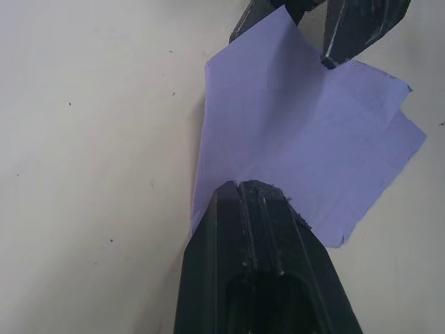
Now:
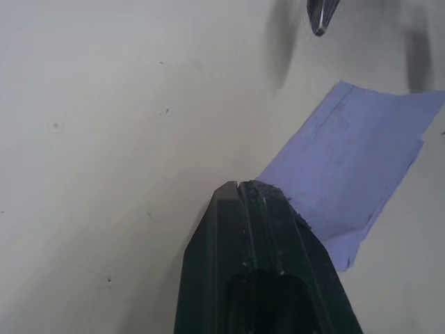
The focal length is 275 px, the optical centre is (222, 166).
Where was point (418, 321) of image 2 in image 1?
out of view
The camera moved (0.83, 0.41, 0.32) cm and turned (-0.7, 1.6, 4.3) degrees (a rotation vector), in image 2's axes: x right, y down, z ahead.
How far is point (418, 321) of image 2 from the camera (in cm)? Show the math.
In image 1: out of view, so can't triangulate
Depth ≈ 9.1 cm
